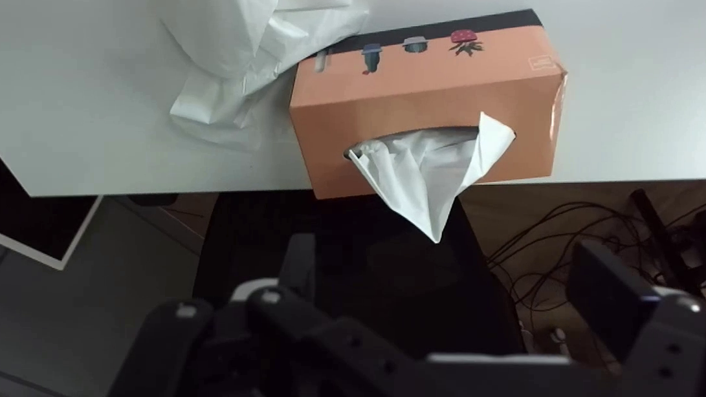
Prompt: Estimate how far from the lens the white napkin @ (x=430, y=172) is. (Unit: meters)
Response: ~0.408 m

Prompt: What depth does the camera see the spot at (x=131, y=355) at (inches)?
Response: ~3.7 in

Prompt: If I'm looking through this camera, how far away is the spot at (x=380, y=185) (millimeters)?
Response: ~377 mm

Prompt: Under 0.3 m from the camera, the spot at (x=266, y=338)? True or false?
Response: true

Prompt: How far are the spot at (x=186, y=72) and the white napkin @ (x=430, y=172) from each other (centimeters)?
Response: ~30.4 cm

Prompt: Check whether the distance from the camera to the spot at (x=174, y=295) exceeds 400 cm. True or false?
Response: false

